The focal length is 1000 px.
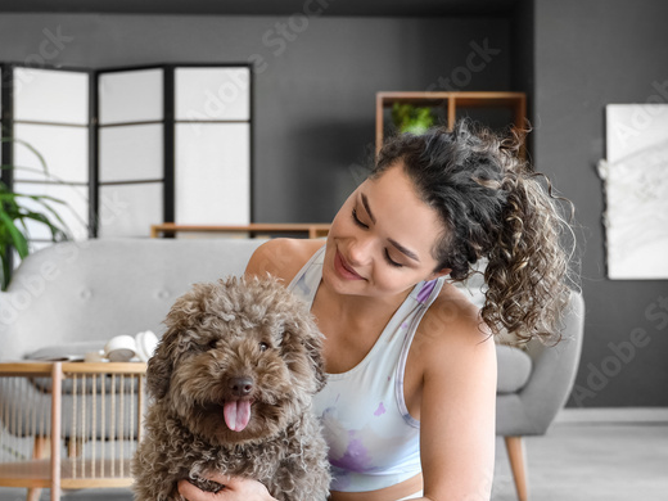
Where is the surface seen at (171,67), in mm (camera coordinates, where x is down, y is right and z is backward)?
(-1332, -1188, -7402)

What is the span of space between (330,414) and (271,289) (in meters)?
0.27

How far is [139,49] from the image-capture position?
755 centimetres

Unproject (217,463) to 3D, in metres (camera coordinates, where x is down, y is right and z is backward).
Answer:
(0.29, -0.16, -1.34)

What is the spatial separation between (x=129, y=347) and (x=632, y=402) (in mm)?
4489

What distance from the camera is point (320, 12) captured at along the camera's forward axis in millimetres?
7452

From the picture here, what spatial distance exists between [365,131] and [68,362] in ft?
16.6

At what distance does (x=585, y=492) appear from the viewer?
3.67m

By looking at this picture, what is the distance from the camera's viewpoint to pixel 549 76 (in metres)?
6.65

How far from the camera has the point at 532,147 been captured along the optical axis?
22.5ft

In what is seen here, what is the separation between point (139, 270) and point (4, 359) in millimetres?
833

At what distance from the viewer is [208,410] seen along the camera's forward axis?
128 centimetres

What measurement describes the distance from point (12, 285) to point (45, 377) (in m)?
1.40

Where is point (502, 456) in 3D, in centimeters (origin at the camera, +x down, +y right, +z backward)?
(101, 83, -483)

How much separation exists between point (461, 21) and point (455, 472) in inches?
258

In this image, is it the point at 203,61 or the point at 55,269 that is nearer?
the point at 55,269

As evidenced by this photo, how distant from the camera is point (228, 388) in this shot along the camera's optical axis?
124 cm

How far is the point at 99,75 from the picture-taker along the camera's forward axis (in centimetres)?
752

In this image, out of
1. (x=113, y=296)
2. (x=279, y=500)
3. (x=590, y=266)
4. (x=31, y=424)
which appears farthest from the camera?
(x=590, y=266)

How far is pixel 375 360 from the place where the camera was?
59.2 inches

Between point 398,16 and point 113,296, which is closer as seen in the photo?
point 113,296

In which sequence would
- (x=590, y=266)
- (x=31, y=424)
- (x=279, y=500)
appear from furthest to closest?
(x=590, y=266)
(x=31, y=424)
(x=279, y=500)

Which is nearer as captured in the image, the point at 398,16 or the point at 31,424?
the point at 31,424
